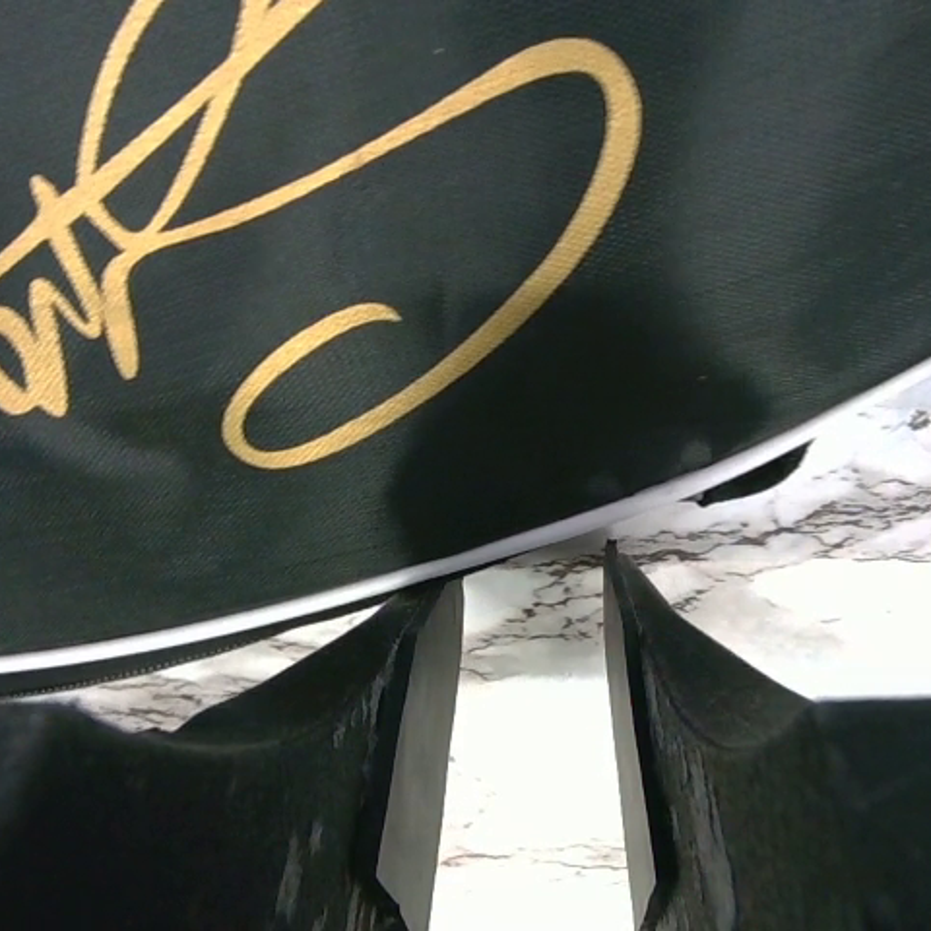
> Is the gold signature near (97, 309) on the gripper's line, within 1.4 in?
no
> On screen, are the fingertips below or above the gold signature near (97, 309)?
below
